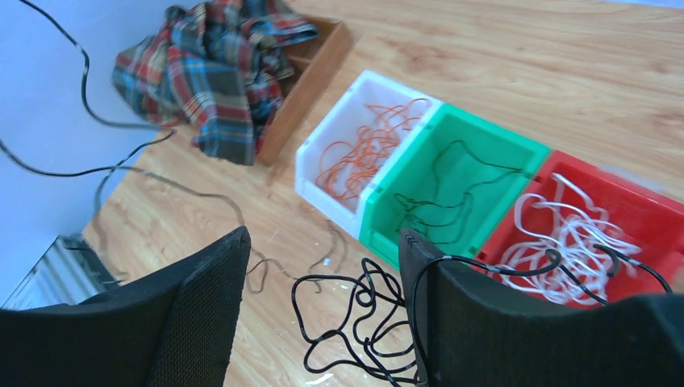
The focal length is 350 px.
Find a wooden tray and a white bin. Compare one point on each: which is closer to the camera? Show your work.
Wooden tray: pixel (317, 56), depth ≈ 53.9 cm
White bin: pixel (373, 89), depth ≈ 44.8 cm
Depths: 44.8 < 53.9
Closer to the camera: white bin
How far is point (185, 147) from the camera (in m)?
0.649
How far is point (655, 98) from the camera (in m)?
0.380
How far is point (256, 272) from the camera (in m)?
0.483
